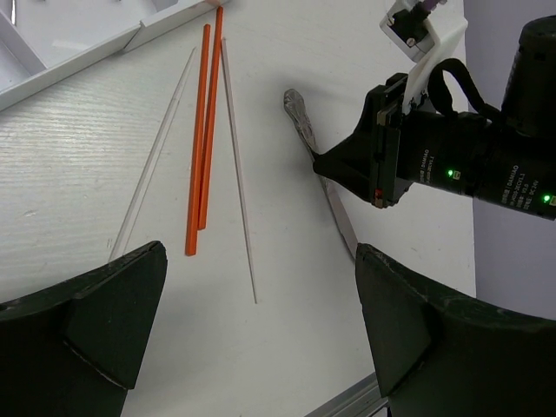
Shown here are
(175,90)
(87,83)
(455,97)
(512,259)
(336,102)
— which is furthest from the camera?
(512,259)

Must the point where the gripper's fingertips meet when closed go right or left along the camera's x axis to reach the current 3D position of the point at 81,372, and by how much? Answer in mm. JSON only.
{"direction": "left", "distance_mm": 42}

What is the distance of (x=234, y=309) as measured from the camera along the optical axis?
29.6 cm

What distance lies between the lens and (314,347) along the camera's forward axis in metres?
0.361

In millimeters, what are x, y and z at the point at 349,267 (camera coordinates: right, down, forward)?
(92, 65, 400)

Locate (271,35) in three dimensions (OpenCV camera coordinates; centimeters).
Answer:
(0.0, -17.0, 32.6)

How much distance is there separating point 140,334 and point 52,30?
198 mm

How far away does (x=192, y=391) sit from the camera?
0.885 feet

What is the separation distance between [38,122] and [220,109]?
0.436ft

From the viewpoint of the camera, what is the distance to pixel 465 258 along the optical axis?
620 millimetres

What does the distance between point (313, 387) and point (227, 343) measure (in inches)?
5.07

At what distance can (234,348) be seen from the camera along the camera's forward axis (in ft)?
0.970

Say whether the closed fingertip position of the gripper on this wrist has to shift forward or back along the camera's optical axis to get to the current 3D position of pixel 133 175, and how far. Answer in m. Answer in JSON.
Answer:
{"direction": "forward", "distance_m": 0.093}

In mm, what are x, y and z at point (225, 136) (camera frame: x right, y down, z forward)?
(-39, -64, 292)

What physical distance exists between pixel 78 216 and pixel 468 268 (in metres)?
0.649

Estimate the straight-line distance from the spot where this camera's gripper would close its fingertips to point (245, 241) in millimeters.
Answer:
156

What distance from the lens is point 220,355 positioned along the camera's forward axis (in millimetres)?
286

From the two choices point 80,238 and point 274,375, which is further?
point 274,375

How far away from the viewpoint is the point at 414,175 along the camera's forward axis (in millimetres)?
269

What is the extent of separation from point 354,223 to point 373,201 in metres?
0.106

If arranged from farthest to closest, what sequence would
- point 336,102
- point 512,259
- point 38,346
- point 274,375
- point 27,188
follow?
point 512,259 > point 336,102 > point 274,375 > point 27,188 > point 38,346

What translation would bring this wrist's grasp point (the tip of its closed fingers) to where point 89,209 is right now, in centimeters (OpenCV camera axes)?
(-11.5, -1.8, 7.4)

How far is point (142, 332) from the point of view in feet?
0.404

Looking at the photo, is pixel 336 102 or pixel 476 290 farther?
pixel 476 290

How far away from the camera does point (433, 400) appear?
78 millimetres

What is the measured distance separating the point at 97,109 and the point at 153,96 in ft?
0.136

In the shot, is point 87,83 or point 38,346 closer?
point 38,346
